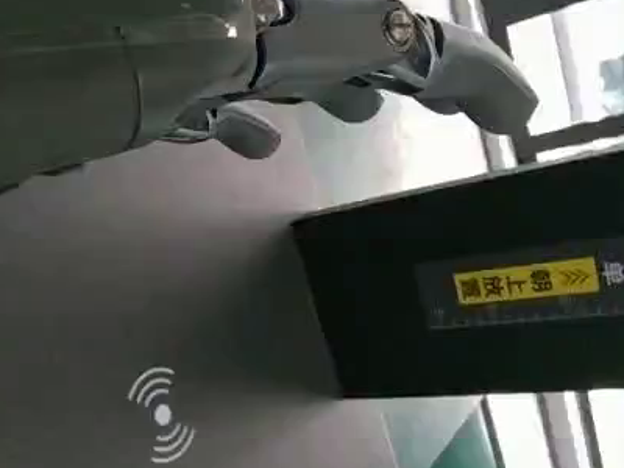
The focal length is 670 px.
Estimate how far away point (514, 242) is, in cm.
41.1
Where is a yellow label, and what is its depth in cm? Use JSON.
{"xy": [546, 280], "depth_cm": 40.8}
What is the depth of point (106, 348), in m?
0.345
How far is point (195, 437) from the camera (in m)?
0.389
